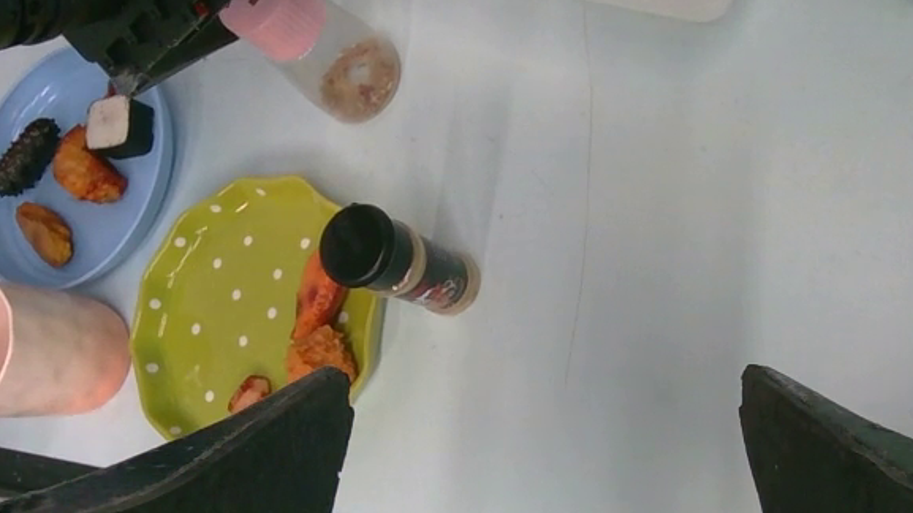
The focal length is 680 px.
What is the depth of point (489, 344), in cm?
40.7
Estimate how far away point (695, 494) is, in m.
0.36
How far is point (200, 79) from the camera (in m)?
0.52
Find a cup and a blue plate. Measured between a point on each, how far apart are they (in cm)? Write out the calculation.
Cup: at (21, 347), depth: about 41.5 cm
Blue plate: at (64, 86), depth: about 54.7 cm
Gap in the image plane: about 21.5 cm
Depth gap = 54.7 - 41.5 = 13.2 cm
Total distance = sqrt(gap in the image plane^2 + depth gap^2) = sqrt(21.5^2 + 13.2^2) = 25.2 cm
